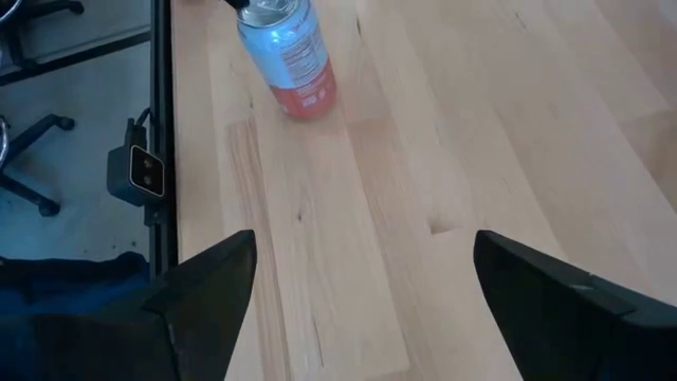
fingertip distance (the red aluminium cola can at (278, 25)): 0.210 meters.
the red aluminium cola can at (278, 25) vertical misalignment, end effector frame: Up: 0.081 meters.
